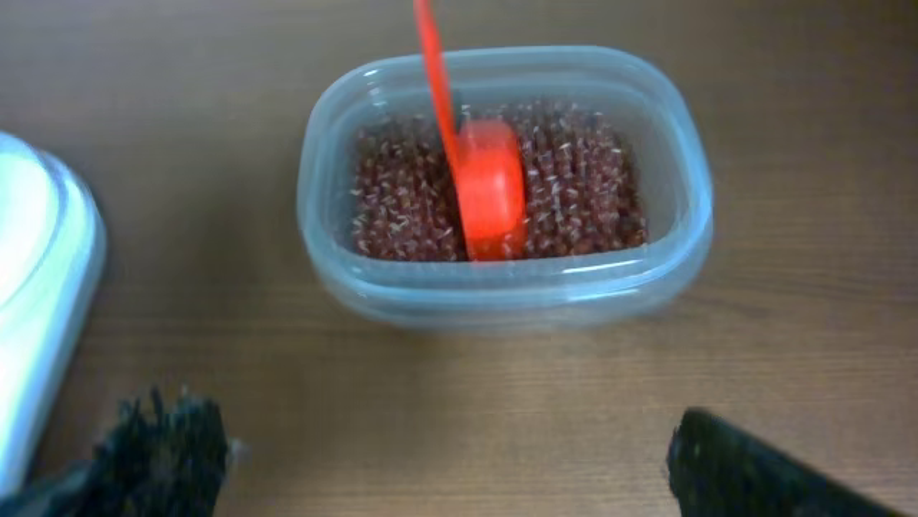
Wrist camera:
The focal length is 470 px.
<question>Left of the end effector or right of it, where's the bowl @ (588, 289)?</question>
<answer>right</answer>
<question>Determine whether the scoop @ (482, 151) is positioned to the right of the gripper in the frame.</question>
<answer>yes</answer>
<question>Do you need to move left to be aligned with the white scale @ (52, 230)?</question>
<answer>yes</answer>
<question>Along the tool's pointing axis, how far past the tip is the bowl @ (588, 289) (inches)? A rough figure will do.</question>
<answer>roughly 3 inches</answer>
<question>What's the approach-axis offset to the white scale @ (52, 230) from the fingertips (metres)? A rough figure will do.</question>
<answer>roughly 0.14 metres</answer>
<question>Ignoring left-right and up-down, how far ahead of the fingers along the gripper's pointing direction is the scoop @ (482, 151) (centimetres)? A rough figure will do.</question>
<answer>roughly 13 centimetres</answer>
